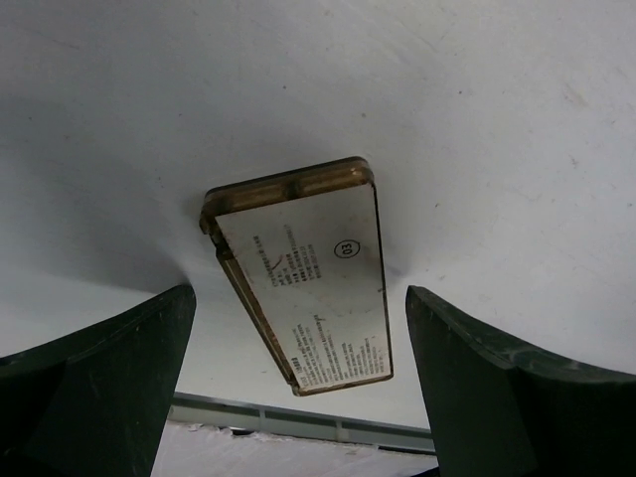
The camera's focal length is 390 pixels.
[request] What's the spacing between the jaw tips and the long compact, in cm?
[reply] The distance from the fingertips to the long compact is 1cm.
